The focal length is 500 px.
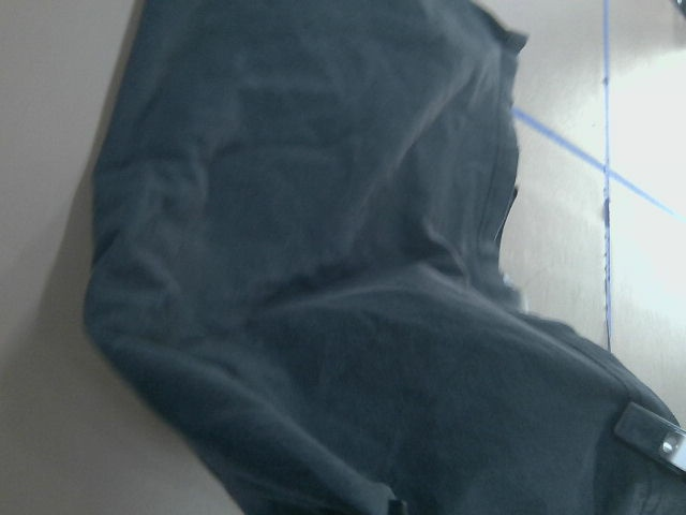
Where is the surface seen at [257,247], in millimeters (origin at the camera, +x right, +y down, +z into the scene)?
(-55, -8, 317)

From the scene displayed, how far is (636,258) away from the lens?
2.200 ft

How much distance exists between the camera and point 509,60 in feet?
1.744

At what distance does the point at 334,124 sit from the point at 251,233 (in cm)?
11.1

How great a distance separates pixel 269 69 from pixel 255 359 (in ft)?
0.636

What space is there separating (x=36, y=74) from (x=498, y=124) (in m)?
0.396

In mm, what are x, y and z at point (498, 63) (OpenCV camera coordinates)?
(162, -205, 519)

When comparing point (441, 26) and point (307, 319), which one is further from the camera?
point (441, 26)

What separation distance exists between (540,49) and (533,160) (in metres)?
0.142

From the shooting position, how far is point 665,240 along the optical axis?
29.04 inches

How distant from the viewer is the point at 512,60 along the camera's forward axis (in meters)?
0.534

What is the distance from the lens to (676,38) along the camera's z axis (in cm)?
86.8

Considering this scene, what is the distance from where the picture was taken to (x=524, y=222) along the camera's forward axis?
1.701ft

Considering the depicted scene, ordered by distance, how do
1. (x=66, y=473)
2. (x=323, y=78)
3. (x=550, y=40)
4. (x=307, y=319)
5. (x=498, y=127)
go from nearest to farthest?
(x=66, y=473), (x=307, y=319), (x=323, y=78), (x=498, y=127), (x=550, y=40)

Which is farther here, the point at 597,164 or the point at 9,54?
the point at 597,164

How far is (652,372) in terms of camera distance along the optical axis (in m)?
0.662

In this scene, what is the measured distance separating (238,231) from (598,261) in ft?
1.566

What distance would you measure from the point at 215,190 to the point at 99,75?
0.289 ft

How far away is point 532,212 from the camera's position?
0.529m

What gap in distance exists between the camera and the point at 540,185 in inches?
21.47

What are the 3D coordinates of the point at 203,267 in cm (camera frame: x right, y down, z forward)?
(-8.3, 0.4, 29.5)

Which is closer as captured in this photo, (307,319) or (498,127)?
(307,319)

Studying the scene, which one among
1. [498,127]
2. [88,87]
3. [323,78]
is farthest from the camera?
[498,127]
